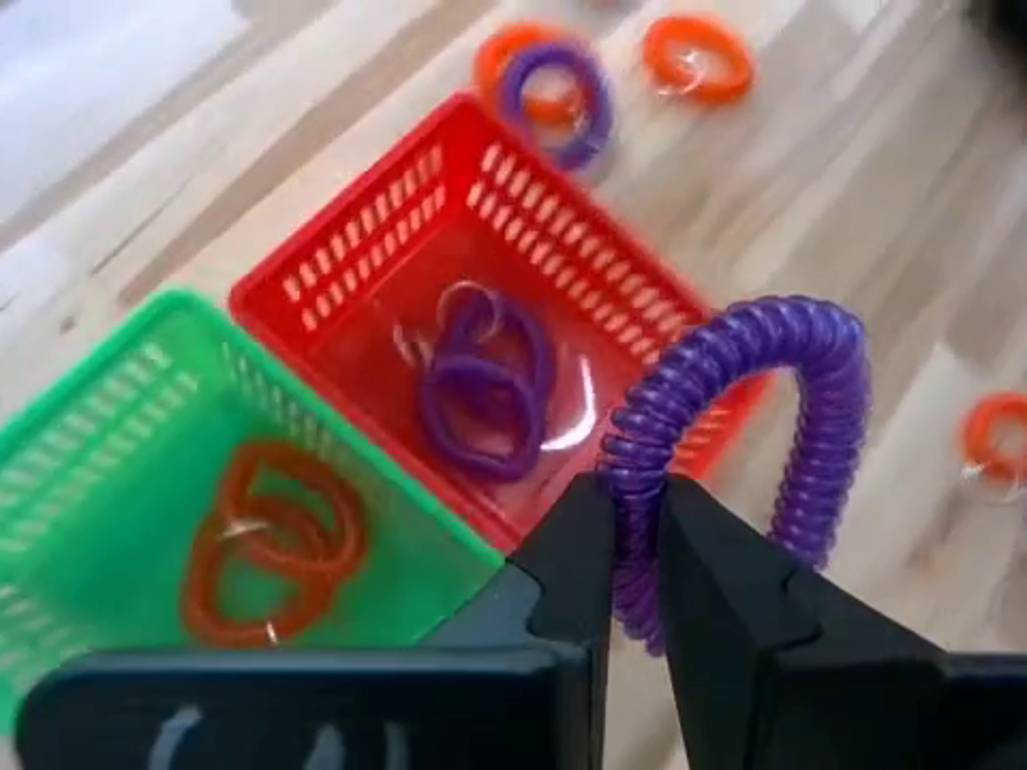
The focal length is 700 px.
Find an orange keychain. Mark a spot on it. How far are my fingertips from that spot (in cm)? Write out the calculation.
Where the fingertips would meet: at (643, 513), depth ≈ 11.0 cm
Orange keychain: at (666, 60), depth ≈ 32.6 cm
Forward = object depth − fingertip depth = 32.6 − 11.0 = 21.6 cm
Right of the fingertips ≈ 3.1 cm
Down from the fingertips ≈ -17.6 cm
Distance = √(forward² + right² + down²) = √(21.6² + 3.1² + (-17.6)²) = 28.0 cm
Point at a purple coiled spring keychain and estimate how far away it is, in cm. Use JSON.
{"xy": [775, 332], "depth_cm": 9.5}
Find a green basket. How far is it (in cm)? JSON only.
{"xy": [39, 546], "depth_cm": 21.6}
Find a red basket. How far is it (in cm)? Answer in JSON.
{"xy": [461, 210], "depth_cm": 28.3}
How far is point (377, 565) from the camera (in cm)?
25.0
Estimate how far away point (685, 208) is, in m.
0.320
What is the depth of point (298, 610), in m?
0.236
